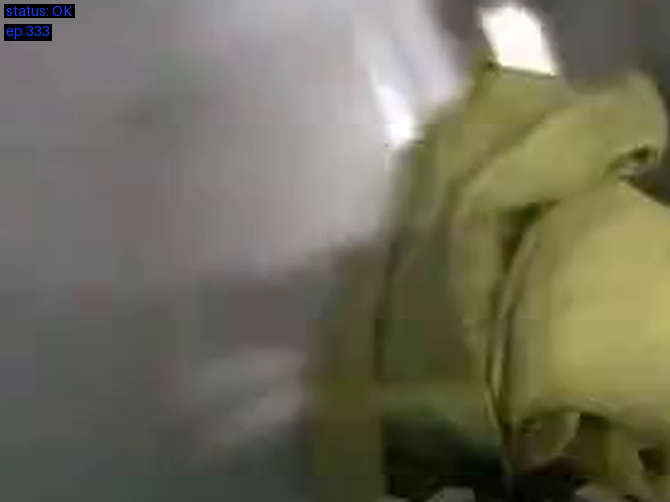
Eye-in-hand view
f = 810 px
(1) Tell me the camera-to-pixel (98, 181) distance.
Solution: about 25.4cm
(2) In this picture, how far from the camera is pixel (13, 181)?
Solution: about 25.0cm
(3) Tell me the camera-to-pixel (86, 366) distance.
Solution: about 25.5cm
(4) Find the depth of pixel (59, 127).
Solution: about 25.2cm
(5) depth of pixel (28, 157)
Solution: about 25.1cm
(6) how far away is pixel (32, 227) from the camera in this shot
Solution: about 25.2cm
